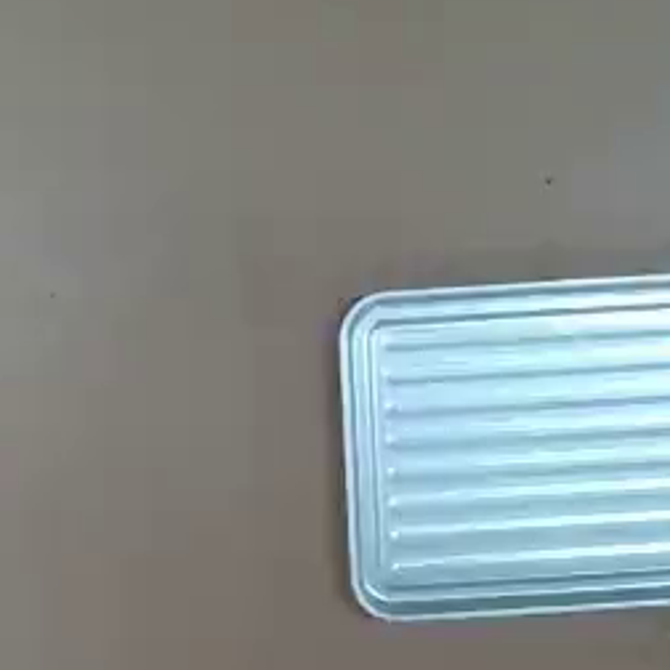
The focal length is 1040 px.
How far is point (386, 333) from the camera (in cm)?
60.4
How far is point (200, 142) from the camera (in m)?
0.601
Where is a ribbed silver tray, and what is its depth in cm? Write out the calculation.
Pixel: (559, 442)
Edges: (556, 283), (572, 609)
Size in pixels = sqrt((572 - 556)^2 + (609 - 283)^2) = 326 px
True size ≈ 19.8 cm
Distance from the camera = focal length * true size / size in pixels = 1040 * 19.8 / 326 = 63.2 cm
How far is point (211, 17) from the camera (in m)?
0.591
